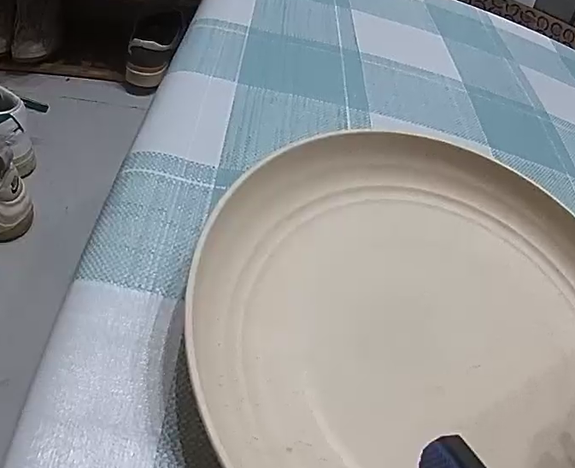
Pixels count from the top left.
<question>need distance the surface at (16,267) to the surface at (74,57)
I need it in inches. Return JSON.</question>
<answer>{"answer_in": 21.4}</answer>
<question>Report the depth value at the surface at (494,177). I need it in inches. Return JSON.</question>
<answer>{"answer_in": 9.0}</answer>
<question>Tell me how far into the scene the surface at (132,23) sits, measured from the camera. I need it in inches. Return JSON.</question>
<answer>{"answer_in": 43.6}</answer>
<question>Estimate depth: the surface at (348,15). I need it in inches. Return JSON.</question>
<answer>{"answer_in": 14.8}</answer>
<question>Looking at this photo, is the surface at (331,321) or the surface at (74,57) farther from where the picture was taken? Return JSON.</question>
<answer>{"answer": "surface at (74,57)"}</answer>
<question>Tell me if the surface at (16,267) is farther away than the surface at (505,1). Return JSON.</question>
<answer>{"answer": false}</answer>
